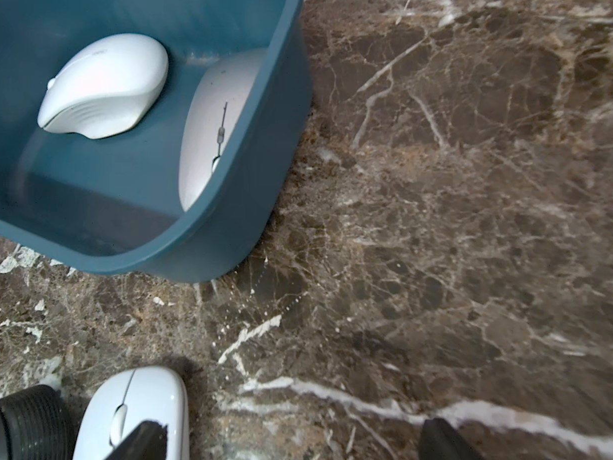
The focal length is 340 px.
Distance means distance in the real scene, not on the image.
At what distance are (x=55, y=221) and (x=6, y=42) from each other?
128 mm

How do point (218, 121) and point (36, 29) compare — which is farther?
point (36, 29)

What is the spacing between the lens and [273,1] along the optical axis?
0.598ft

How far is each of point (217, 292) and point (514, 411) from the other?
0.139 m

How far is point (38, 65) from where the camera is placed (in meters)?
0.256

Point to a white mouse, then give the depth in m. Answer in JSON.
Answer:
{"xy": [104, 84], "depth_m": 0.221}

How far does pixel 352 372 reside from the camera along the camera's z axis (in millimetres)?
146

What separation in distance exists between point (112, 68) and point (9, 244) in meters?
0.144

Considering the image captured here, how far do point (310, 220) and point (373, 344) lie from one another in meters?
0.065

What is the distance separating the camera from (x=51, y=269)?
0.216 meters

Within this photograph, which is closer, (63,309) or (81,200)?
(63,309)

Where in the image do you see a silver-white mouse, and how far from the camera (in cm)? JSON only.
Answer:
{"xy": [211, 124], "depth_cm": 18.1}

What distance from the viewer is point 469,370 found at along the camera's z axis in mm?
135

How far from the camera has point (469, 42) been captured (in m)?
0.190

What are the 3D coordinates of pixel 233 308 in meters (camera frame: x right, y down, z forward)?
(-0.038, 0.038, 0.171)

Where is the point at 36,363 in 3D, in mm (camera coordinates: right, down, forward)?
(-166, 76, 192)

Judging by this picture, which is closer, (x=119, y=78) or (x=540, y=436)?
(x=540, y=436)

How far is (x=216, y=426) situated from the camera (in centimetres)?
15.2

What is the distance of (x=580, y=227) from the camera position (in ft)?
0.472

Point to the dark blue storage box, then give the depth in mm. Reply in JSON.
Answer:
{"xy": [226, 238], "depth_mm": 145}
